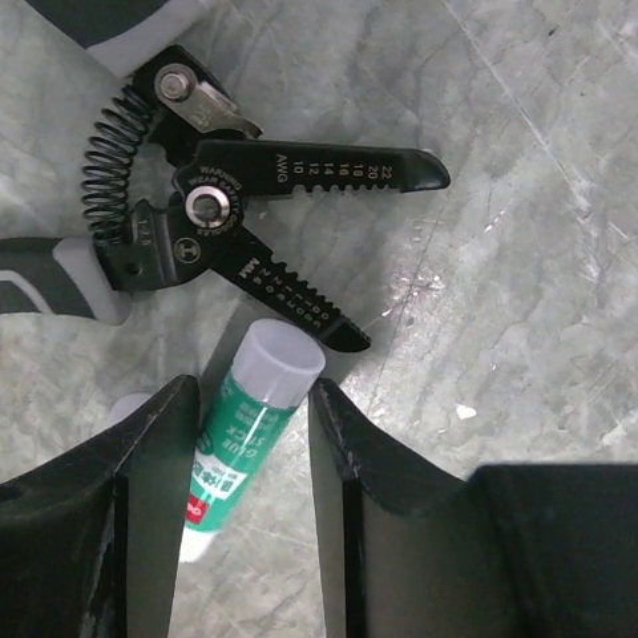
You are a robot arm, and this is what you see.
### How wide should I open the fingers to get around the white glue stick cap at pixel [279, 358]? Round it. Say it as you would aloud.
Two centimetres

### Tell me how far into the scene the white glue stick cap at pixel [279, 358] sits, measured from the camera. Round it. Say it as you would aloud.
Thirteen centimetres

